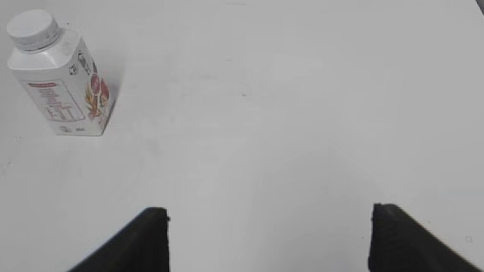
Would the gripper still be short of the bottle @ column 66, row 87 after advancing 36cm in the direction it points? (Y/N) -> N
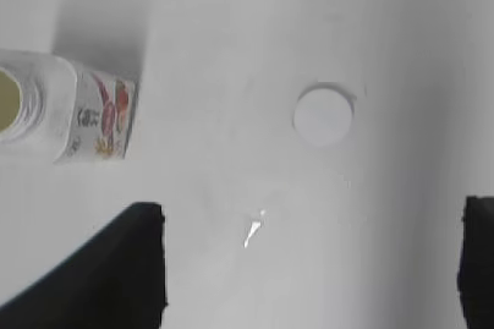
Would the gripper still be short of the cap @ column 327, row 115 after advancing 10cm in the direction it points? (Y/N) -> Y
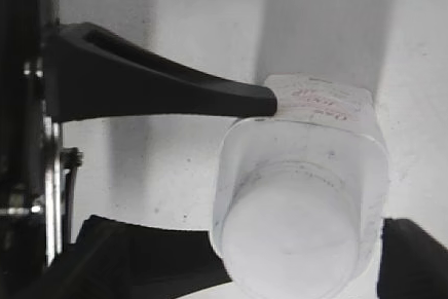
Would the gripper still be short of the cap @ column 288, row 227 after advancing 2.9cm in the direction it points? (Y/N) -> N
